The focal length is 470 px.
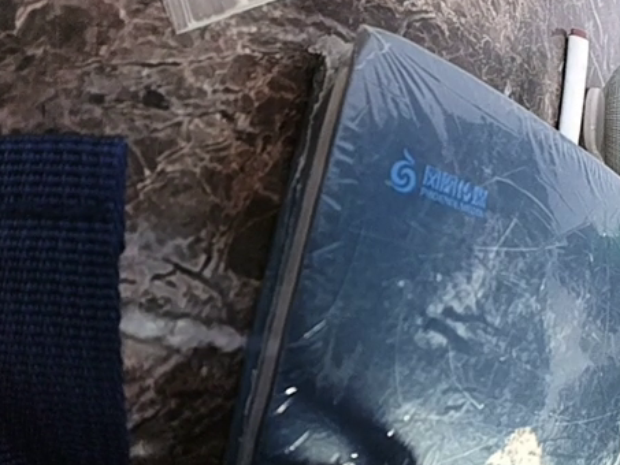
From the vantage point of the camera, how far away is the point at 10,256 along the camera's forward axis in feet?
0.180

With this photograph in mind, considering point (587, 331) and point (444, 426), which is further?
point (587, 331)

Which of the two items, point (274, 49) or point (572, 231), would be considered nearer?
point (274, 49)

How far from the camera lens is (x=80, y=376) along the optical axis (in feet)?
0.206

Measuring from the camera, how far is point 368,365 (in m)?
0.084

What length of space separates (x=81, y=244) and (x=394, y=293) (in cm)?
5.5

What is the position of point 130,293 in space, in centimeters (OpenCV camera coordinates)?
(-3.0, 1.0, 7.4)

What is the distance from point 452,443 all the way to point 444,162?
61 millimetres

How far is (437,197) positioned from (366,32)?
0.035 m

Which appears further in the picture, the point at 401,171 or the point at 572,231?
the point at 572,231

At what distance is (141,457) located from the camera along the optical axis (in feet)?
0.259

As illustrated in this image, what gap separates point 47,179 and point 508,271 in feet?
0.300

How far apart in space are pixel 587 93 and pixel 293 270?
31.2 cm

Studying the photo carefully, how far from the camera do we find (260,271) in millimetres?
94

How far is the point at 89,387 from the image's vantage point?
6.4cm

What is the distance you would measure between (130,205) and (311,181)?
3.1 cm

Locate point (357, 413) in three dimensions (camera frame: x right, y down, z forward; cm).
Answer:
(0.9, 3.4, 8.4)

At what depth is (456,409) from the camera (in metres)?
0.094

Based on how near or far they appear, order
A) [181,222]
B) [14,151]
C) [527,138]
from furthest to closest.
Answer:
1. [527,138]
2. [181,222]
3. [14,151]

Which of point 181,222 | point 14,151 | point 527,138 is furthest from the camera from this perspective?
point 527,138

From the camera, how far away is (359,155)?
0.082m

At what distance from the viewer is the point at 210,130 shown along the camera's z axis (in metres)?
0.080

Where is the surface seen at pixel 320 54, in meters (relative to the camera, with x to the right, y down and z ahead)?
(0.002, -0.038, 0.096)
